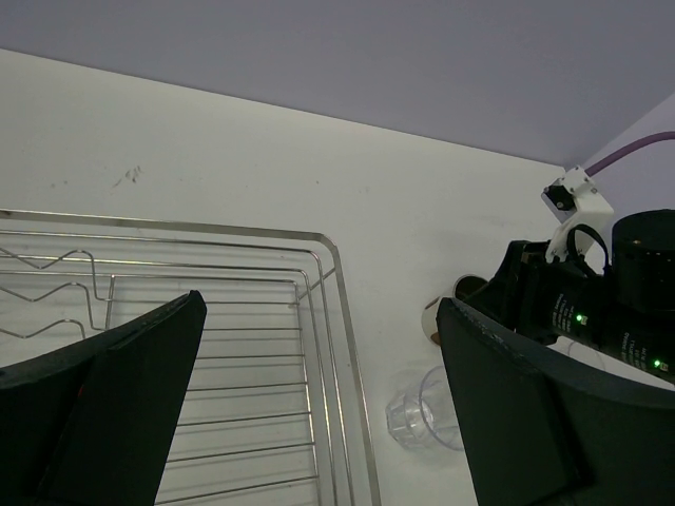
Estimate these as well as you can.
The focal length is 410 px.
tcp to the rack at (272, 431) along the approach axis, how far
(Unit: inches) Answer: I'd say 1.8in.
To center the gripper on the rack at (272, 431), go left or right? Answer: Hmm, left.
